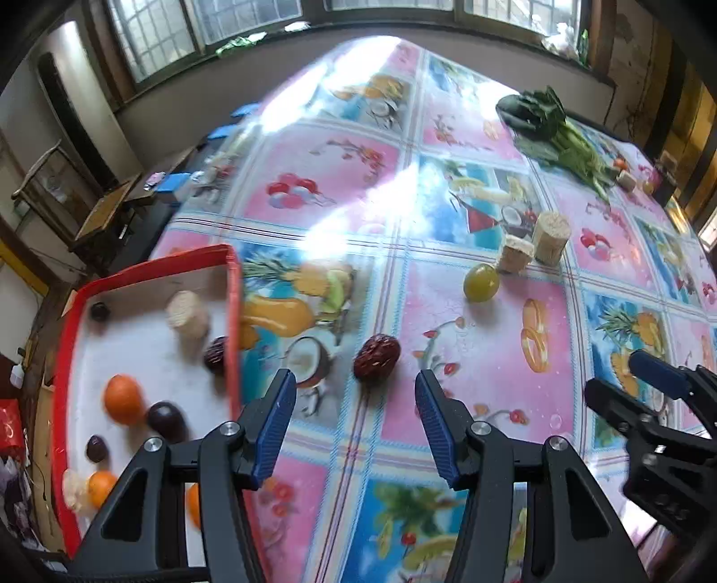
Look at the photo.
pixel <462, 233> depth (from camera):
203 mm
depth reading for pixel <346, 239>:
210 mm
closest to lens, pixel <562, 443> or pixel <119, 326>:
Pixel <562, 443>
